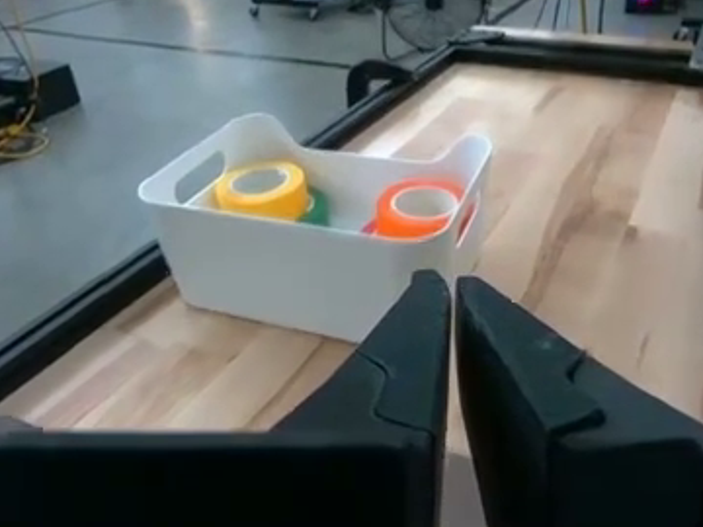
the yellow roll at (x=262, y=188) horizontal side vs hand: left
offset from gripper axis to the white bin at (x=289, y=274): 0.068 m left, then 0.108 m down
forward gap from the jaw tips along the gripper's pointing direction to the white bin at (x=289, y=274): 0.218 m
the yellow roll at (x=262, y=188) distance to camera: 0.447 m
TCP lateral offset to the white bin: 0.068 m left
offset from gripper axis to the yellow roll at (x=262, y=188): 0.103 m left, then 0.096 m down
